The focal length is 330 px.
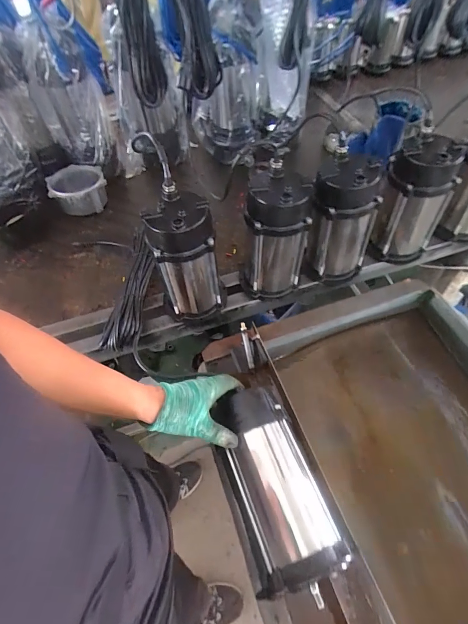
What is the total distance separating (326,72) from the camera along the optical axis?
1.352m

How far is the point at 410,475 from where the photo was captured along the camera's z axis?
68.2 centimetres

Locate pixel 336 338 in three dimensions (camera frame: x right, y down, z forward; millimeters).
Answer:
(243, 64, 797)

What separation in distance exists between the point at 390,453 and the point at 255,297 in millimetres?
439

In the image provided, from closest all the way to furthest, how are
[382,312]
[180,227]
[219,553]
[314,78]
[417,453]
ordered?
[180,227], [417,453], [382,312], [219,553], [314,78]

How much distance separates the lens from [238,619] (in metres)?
1.057

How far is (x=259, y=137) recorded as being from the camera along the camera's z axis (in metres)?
1.117

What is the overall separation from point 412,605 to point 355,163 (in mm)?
830

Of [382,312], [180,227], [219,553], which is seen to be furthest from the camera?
[219,553]

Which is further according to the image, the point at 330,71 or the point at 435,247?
the point at 330,71

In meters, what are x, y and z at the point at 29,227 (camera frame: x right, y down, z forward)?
(-0.578, -0.238, 0.947)

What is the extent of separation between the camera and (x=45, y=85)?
2.849 feet

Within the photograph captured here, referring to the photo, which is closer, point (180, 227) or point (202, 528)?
point (180, 227)

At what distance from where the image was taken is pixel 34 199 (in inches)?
37.96

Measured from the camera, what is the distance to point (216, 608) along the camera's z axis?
3.401 ft

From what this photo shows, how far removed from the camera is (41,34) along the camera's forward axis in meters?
0.795

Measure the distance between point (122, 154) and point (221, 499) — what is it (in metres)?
1.313

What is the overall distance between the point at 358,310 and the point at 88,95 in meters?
0.903

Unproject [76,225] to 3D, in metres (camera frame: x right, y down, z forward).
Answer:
(-0.446, -0.245, 0.948)

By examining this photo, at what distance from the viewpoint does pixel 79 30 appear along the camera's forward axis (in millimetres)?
866

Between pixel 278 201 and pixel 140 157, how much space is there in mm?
738

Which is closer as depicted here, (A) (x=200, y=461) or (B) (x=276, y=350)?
(B) (x=276, y=350)

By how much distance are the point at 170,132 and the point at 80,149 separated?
0.279 m
